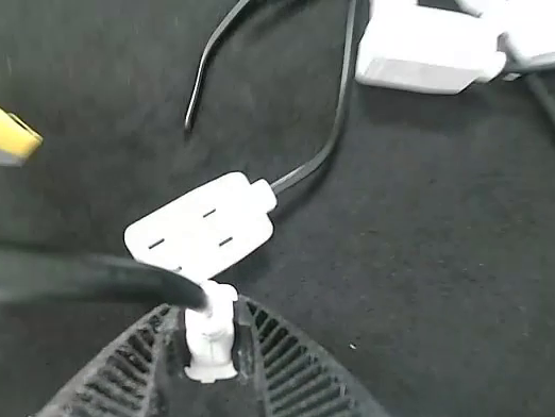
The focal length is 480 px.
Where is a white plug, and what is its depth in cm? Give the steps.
Location: (208, 327)
Edge pixels: (186, 331), (234, 332)
Apparent size = √((234 - 186)² + (332 - 331)²) = 48 px
True size ≈ 1.2 cm
Distance = focal length × true size / apparent size = 480 × 1.2 / 48 = 12.0 cm
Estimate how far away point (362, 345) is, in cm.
19.0
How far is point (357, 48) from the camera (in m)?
0.222
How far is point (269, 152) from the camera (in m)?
0.207
